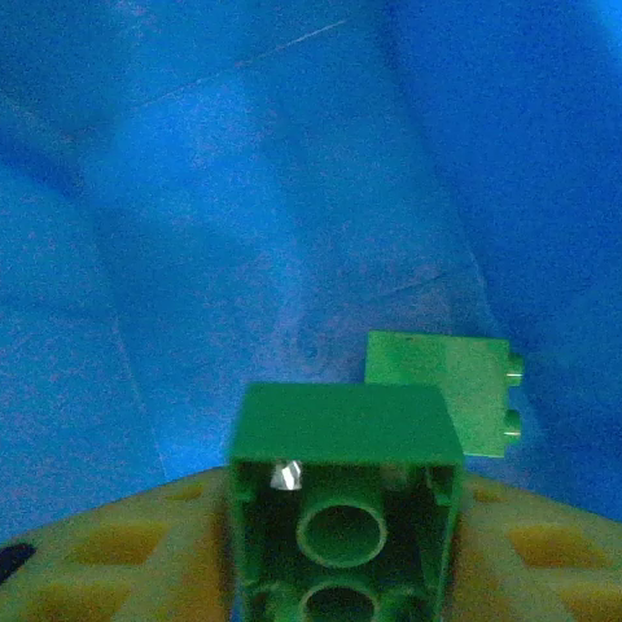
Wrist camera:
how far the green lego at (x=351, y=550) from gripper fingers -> It measures 16 millimeters.
